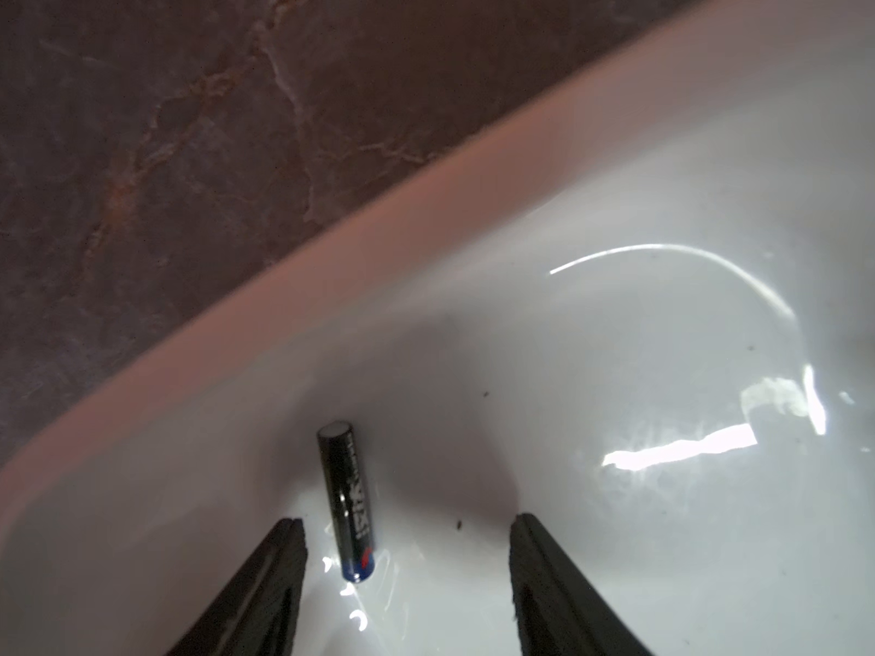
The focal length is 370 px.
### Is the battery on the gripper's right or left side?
Left.

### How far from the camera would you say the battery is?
3.9 inches.

